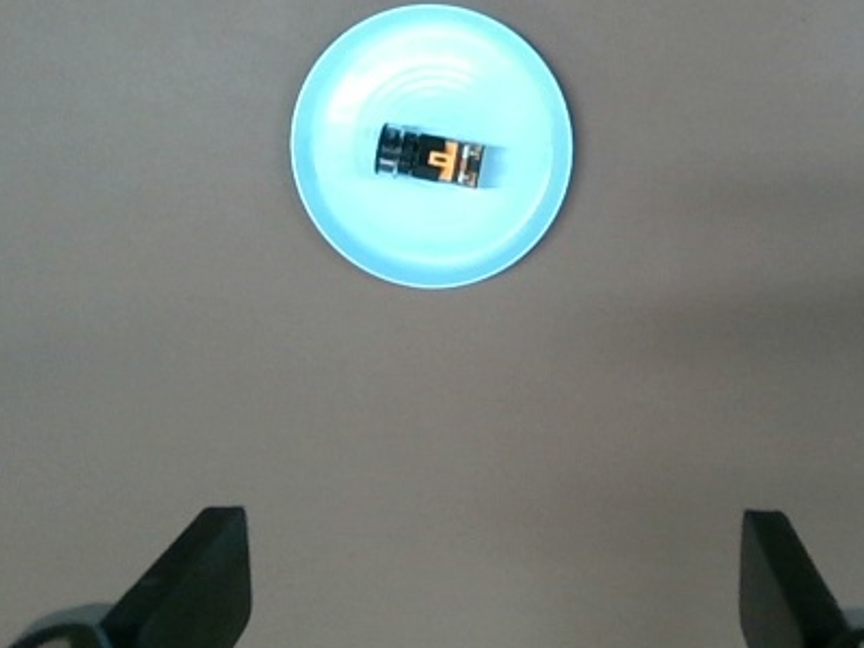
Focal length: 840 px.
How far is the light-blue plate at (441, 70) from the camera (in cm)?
55.2
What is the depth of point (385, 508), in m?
0.60
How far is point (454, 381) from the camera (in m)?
0.59
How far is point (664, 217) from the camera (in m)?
0.57
